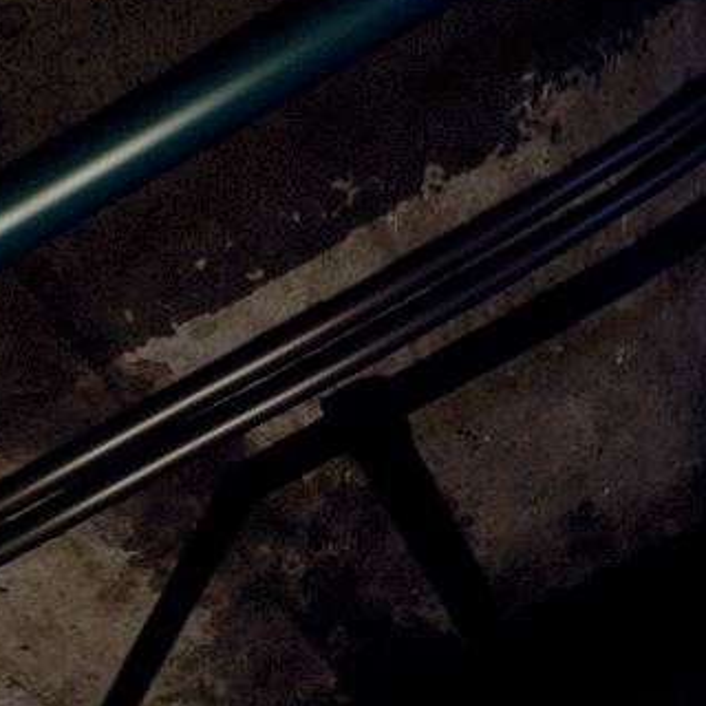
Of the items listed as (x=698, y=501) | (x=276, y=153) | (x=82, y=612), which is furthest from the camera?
(x=698, y=501)

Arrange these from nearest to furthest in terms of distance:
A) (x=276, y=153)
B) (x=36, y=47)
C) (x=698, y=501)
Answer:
(x=36, y=47) < (x=276, y=153) < (x=698, y=501)

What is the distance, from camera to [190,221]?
4.89ft

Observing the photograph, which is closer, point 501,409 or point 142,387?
point 142,387

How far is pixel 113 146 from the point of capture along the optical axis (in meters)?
1.28

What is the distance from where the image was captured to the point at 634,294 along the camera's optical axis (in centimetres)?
176

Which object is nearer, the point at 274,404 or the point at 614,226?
the point at 274,404

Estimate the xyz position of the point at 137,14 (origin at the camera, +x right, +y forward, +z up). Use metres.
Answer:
(-0.37, 1.34, 0.57)

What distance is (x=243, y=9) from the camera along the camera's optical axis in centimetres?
137

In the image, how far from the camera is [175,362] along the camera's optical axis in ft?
5.22

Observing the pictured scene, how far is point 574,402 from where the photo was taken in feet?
6.04

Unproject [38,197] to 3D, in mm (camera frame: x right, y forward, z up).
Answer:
(-545, 1285, 258)

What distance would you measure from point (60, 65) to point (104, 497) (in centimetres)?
85

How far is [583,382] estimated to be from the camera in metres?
1.82

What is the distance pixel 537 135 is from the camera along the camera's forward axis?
5.17 ft

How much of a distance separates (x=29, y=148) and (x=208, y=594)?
114cm

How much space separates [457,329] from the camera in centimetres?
170

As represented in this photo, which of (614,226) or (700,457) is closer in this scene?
(614,226)

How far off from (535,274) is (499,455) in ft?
1.58

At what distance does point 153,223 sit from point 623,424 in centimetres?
129

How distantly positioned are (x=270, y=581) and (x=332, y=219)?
967mm

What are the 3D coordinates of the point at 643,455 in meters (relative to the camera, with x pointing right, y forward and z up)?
(0.81, 1.94, -0.30)

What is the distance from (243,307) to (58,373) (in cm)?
43
